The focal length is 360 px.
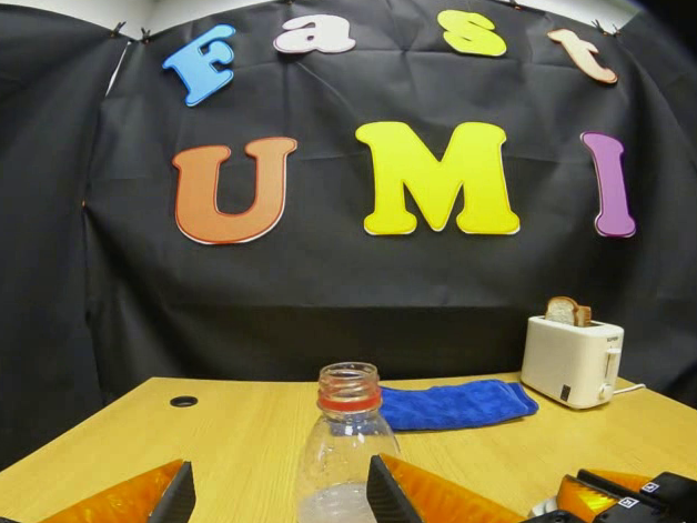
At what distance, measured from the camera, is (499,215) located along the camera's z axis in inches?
27.83

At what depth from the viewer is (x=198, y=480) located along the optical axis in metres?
0.285

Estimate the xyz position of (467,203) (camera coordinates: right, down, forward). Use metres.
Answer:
(0.250, -0.142, 0.707)

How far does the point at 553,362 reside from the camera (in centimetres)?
56.3

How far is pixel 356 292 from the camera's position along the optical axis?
2.223 ft

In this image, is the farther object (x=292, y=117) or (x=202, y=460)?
(x=292, y=117)

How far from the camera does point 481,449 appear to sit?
1.259 feet

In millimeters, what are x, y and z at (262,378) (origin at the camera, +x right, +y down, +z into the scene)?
(-175, 273, 681)

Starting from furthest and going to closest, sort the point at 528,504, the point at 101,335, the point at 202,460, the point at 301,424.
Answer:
the point at 101,335
the point at 301,424
the point at 202,460
the point at 528,504

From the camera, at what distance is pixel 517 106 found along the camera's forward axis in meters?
0.762

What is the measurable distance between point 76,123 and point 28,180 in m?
0.251

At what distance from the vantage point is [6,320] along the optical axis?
0.449 meters

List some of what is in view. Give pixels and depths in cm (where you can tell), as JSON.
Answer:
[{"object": "table", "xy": [232, 446], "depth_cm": 37.7}, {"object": "water bottle", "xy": [344, 489]}, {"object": "white toaster", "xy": [572, 359], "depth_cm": 51.6}, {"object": "blue cloth", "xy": [454, 403], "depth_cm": 50.5}]

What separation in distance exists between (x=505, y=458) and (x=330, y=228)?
1.798 ft

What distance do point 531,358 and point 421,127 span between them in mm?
592

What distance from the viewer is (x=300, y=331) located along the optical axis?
2.230 ft

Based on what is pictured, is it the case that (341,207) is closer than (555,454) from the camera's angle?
No

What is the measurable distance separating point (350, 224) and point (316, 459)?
0.596 m
